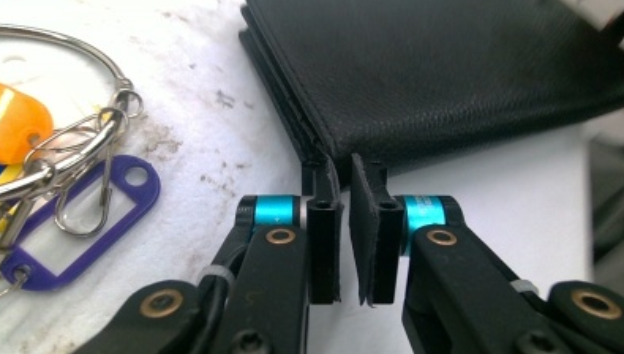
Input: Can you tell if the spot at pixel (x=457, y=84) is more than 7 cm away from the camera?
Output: Yes.
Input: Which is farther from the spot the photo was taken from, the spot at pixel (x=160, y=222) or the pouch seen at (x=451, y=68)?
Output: The pouch seen at (x=451, y=68).
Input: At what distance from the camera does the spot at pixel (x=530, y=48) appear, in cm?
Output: 16.1 cm.
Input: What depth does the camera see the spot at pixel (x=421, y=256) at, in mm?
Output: 70 mm.
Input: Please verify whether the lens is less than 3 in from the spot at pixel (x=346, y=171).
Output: No.
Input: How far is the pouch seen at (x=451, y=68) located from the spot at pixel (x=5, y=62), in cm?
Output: 16.7 cm.
